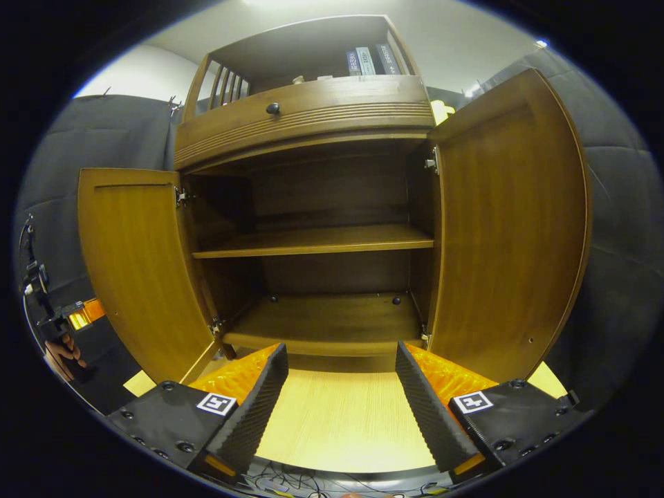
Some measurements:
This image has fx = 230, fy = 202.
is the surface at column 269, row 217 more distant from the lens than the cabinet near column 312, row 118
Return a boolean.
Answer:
true
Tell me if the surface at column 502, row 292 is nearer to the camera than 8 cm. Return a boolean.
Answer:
false
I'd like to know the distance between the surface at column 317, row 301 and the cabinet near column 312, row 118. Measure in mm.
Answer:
626 mm
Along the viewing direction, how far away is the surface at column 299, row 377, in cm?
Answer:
48.6 cm
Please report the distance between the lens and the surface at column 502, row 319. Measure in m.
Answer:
0.167 m
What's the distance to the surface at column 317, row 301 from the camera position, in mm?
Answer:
746 mm
